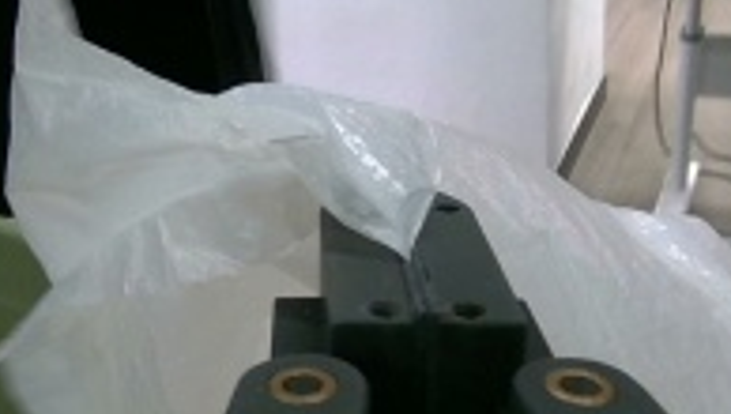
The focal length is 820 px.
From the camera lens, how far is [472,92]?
1892 millimetres

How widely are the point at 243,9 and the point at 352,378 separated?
1825 mm

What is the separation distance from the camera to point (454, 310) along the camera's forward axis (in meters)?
0.08

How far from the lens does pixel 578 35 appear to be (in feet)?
6.78

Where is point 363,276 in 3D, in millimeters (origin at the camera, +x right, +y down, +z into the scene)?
(0, 8, 89)

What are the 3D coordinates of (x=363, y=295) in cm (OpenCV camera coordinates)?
(0.0, 0.9, 8.5)

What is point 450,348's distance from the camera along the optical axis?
0.257 feet

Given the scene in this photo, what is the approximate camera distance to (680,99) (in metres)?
1.81

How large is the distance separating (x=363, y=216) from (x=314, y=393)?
36 millimetres

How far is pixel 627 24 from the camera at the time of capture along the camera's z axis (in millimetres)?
3150

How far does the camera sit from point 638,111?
2.42 metres

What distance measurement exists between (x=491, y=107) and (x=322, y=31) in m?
0.43

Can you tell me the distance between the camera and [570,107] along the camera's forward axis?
2.10m

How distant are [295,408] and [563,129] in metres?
2.03

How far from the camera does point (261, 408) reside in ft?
0.22

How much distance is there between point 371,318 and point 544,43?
1.80 meters

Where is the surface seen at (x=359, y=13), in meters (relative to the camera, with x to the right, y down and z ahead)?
(-0.015, -0.444, 1.875)
